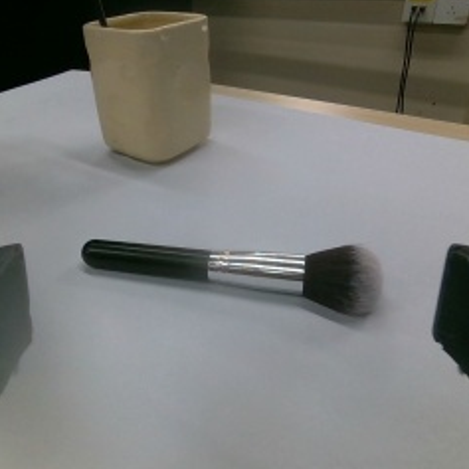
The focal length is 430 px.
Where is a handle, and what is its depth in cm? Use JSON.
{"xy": [139, 258], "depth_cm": 24.5}
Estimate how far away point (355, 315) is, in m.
0.213
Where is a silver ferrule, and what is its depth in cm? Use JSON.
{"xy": [242, 268], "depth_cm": 22.9}
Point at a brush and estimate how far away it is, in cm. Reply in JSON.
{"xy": [331, 276], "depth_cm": 21.0}
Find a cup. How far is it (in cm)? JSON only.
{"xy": [149, 48], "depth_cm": 31.3}
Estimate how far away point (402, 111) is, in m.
1.365
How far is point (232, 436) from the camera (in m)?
0.166
